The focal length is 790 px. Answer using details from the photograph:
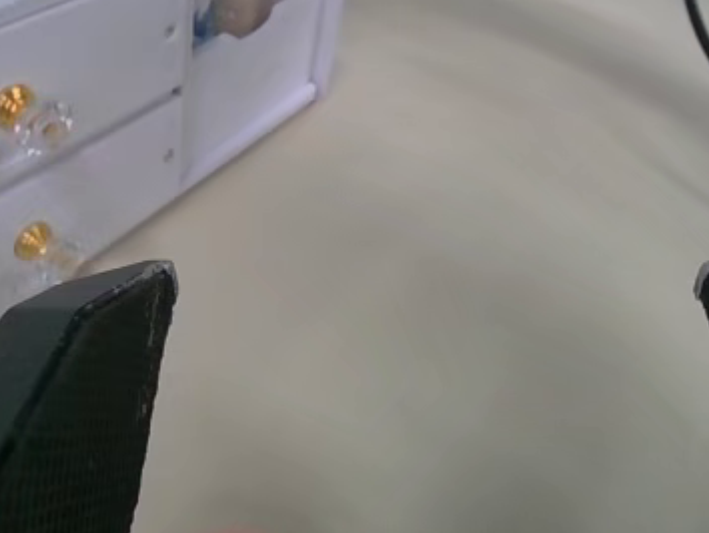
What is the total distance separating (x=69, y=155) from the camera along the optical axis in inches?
10.10

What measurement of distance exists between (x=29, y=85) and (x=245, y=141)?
144 mm

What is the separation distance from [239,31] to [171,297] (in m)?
0.268

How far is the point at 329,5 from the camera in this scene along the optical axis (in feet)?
1.279

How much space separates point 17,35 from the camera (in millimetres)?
222

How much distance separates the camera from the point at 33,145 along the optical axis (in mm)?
240

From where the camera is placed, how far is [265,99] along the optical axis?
37.4cm

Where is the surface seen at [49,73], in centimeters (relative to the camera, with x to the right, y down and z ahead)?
(-9.2, -5.8, 23.5)

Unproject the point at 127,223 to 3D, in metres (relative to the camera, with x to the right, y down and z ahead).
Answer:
(-0.088, -0.017, 0.307)

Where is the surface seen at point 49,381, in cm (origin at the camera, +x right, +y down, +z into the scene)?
(-2.6, 1.0, 6.7)

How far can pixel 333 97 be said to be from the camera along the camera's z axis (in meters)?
0.449

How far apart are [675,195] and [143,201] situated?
0.280 metres

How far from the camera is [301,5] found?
0.373 m

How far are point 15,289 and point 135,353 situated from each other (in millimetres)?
203

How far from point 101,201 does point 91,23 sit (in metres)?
0.067

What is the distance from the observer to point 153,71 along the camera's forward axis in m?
0.275

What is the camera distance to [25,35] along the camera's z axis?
0.735 feet

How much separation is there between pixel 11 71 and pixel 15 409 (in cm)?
18.7
